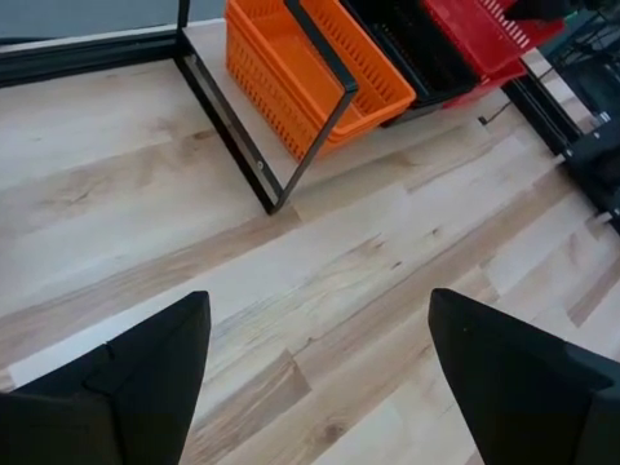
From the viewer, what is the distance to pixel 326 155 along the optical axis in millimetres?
405

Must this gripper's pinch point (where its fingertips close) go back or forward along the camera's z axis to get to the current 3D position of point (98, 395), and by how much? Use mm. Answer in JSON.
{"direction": "back", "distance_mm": 55}

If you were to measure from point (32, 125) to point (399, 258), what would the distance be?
0.371 meters

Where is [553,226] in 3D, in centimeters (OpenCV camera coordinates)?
(33.5, -0.8, 59.9)

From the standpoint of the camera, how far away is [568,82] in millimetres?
2414

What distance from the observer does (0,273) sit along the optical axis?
0.943ft

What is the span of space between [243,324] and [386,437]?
158 mm

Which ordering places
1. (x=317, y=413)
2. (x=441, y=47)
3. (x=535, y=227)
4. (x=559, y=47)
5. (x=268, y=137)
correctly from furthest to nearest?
(x=559, y=47) > (x=535, y=227) > (x=441, y=47) > (x=268, y=137) > (x=317, y=413)

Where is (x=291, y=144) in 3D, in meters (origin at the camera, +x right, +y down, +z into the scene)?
(-0.017, -0.078, 0.369)

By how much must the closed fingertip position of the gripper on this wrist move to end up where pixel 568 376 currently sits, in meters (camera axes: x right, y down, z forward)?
(0.036, 0.001, -0.046)

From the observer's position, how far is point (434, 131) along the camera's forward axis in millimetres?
501

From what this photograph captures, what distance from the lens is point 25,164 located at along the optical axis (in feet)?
1.071

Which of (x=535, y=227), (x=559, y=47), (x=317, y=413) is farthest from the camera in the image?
(x=559, y=47)

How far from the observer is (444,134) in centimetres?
58.4

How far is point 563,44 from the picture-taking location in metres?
2.256

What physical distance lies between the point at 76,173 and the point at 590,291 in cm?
62.7

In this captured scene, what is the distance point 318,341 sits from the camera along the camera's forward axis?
0.373 m

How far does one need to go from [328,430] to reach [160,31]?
1.360 feet

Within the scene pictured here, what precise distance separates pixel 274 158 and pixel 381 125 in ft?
0.477

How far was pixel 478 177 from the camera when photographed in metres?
0.574

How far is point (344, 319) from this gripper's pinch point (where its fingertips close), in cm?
29.1

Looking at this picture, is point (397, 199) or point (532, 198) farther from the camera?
point (532, 198)

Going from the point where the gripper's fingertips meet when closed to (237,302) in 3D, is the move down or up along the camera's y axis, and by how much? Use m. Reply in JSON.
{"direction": "down", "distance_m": 0.040}

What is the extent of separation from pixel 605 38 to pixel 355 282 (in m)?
2.904

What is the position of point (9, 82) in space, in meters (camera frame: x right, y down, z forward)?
(-0.264, -0.133, 0.348)

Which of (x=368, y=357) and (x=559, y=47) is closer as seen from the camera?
(x=368, y=357)
